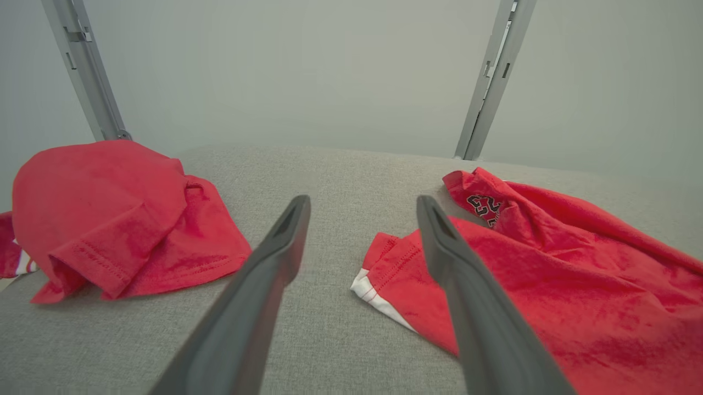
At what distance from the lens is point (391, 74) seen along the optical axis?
2.214ft

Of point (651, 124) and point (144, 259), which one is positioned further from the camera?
point (651, 124)

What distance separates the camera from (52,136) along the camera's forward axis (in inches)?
20.79

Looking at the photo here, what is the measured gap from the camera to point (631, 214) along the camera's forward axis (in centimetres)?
35.5

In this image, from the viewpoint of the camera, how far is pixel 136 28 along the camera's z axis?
0.629 metres

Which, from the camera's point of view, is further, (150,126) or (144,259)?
(150,126)

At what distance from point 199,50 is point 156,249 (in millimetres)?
626

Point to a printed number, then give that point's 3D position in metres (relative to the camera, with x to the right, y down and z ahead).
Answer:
(483, 205), at (0.139, 0.017, 0.282)

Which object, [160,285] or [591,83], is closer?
[160,285]

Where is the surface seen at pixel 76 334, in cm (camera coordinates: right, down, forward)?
(-20.2, 10.7, 18.4)

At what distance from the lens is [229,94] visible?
714 millimetres

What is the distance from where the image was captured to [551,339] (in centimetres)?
18.3

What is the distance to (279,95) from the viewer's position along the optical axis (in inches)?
28.09

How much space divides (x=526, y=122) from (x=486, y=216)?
1.948 ft

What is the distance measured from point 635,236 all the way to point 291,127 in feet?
2.335

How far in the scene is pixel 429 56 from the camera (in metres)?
0.650

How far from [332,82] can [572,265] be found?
2.067 feet

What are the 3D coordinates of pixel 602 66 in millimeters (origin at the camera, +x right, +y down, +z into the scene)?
(618, -303, 632)
